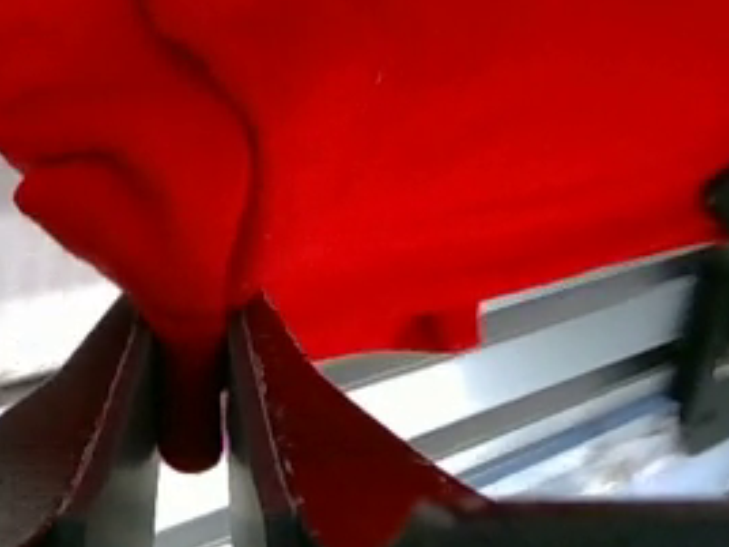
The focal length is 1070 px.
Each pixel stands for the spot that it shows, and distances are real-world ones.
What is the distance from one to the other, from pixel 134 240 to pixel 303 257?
55mm

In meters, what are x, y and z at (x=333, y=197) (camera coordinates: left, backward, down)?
(0.006, -0.181, -0.013)

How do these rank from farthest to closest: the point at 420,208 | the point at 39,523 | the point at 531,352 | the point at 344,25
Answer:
1. the point at 531,352
2. the point at 420,208
3. the point at 344,25
4. the point at 39,523

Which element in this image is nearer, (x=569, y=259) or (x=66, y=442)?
(x=66, y=442)

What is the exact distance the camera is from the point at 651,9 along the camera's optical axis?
0.222m

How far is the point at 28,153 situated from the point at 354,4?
0.063 meters

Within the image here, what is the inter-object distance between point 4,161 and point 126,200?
1.43 inches

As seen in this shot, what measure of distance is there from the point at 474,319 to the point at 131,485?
0.135 m

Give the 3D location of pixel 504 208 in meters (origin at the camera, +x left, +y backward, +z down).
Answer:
(-0.027, -0.216, -0.013)

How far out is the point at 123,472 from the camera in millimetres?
93

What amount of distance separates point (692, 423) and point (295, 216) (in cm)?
21.1

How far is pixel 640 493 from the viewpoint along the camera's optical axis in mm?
351

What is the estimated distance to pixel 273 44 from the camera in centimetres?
16.3

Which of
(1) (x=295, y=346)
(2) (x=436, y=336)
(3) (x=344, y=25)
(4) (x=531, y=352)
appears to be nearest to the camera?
(1) (x=295, y=346)

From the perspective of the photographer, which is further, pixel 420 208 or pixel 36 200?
pixel 420 208

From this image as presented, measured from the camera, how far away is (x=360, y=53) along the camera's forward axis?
17.8 cm

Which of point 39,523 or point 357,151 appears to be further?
point 357,151

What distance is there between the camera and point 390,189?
0.192 metres

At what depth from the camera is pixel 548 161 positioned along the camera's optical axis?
8.51 inches

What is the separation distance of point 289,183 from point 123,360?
0.059 metres

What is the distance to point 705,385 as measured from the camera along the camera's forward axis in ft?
1.103

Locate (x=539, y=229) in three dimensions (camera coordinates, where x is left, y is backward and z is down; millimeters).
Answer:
(-35, -228, -9)

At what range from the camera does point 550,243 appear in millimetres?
234
